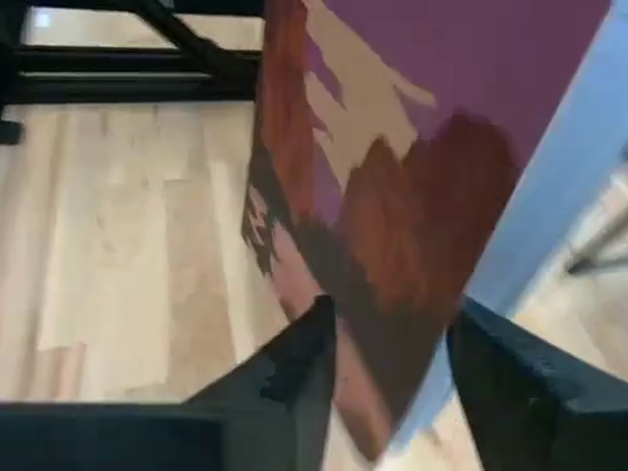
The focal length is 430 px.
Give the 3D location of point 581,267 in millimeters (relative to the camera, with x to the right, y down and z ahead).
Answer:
(277, 33, 412)

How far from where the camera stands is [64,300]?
33.2cm

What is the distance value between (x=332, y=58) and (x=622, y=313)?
41.0cm

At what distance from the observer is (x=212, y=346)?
32.4cm

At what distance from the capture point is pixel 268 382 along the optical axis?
6.3 centimetres

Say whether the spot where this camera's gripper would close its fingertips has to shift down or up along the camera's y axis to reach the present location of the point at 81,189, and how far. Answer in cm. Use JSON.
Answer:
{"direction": "up", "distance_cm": 6.1}

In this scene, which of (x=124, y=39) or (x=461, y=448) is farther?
(x=124, y=39)

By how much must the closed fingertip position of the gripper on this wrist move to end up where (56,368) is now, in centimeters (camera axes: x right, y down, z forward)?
(-19.5, 7.2, 19.5)

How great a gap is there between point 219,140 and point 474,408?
16.40 inches

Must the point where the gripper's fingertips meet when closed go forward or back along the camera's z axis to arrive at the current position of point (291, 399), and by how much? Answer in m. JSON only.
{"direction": "back", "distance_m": 0.050}

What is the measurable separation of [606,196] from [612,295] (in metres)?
0.151

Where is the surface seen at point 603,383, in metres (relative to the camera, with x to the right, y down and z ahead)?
(0.042, 0.022, 0.058)

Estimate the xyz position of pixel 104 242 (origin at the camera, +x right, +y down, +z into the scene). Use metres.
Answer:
(-0.173, 0.006, 0.366)

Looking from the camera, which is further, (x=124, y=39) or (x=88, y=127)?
(x=124, y=39)

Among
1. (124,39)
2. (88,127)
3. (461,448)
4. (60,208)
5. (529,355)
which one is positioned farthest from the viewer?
(124,39)

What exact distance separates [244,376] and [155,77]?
488 mm

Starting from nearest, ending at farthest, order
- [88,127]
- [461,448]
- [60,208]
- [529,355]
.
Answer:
[529,355] < [461,448] < [60,208] < [88,127]

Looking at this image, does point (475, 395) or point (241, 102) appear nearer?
point (475, 395)

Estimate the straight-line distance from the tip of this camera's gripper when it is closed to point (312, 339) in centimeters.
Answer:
3.6

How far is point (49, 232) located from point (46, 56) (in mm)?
222

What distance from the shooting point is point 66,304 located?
0.331m

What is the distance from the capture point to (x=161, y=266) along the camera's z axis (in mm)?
359

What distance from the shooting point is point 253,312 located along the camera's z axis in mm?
344

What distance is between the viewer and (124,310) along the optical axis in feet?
1.093

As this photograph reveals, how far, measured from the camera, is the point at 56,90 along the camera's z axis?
1.486 ft

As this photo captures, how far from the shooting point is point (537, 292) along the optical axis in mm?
388

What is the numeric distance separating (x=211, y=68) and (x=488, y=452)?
47.7cm
